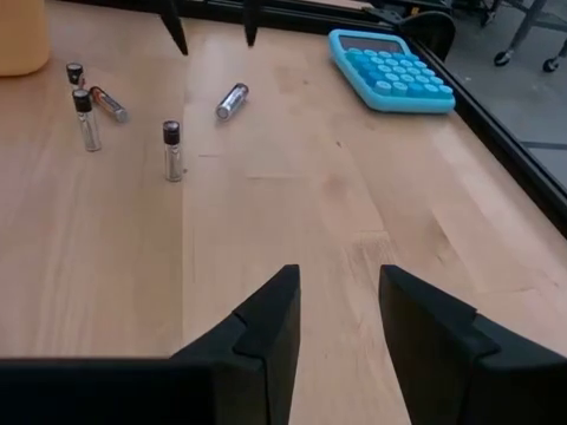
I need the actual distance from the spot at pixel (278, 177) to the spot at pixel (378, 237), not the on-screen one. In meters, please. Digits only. 0.087
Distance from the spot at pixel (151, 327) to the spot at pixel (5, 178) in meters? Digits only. 0.144
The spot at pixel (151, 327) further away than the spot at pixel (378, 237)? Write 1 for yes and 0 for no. 0
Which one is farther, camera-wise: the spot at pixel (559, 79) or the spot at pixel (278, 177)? spot at pixel (559, 79)
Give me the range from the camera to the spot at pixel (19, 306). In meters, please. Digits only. 0.191
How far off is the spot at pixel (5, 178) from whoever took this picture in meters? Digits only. 0.247
